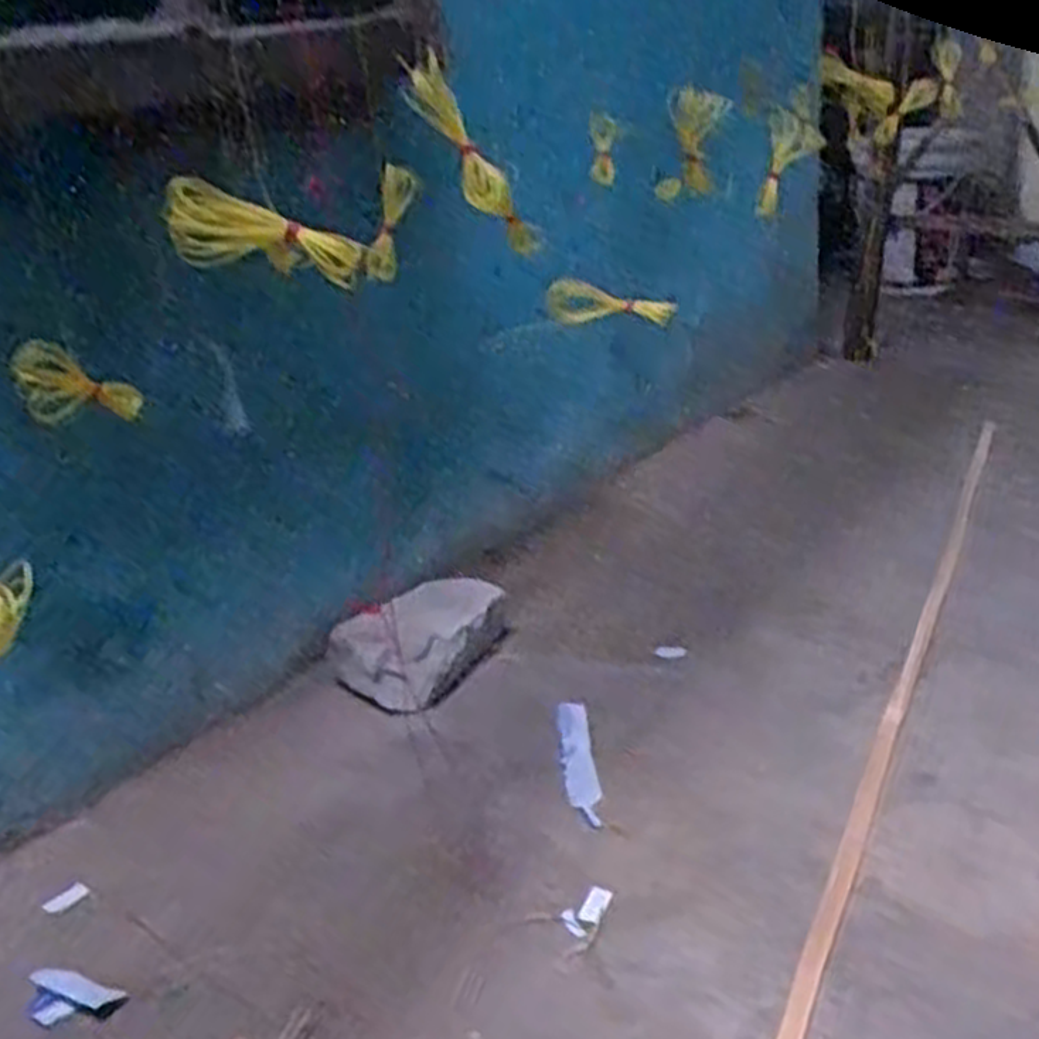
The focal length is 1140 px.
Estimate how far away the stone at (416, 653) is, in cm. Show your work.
Edge pixels: (335, 678), (506, 597)
Real size ≈ 22.3 cm
Size in pixels = sqrt((506 - 335)^2 + (678 - 597)^2) = 189 px
Distance from the camera = focal length * real size / size in pixels = 1140 * 22.3 / 189 = 134.5 cm
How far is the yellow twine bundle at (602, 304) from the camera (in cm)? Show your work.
Edge pixels: (545, 297), (676, 313)
Real size ≈ 10.1 cm
Size in pixels = sqrt((676 - 545)^2 + (313 - 297)^2) = 132 px
Distance from the camera = focal length * real size / size in pixels = 1140 * 10.1 / 132 = 87.2 cm
